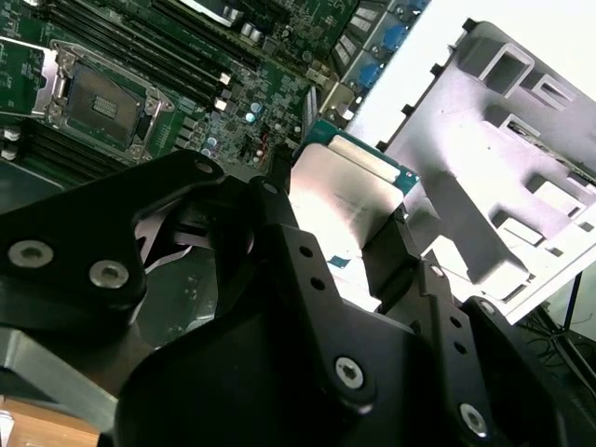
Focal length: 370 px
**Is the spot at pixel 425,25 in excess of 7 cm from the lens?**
yep

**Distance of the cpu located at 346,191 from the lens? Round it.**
14 cm

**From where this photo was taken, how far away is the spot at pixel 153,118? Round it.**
31 cm

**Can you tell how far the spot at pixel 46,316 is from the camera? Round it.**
6 cm

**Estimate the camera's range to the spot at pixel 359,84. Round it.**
19 cm

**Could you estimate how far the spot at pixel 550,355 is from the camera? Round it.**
168 cm

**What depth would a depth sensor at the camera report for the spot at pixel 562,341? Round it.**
117 cm

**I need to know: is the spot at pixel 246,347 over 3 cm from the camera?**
yep

